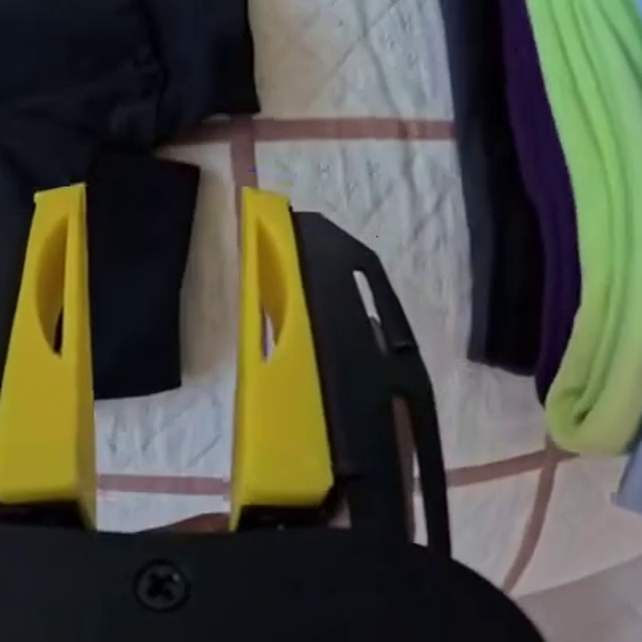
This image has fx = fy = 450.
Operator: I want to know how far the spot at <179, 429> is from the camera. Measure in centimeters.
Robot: 22.7
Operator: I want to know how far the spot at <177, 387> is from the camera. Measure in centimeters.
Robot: 21.9
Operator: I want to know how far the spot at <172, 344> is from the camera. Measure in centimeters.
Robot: 21.2
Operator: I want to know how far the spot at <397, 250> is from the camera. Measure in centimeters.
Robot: 23.2
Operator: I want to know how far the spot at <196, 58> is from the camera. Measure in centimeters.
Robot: 18.8
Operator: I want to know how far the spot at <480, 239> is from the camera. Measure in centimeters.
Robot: 22.8
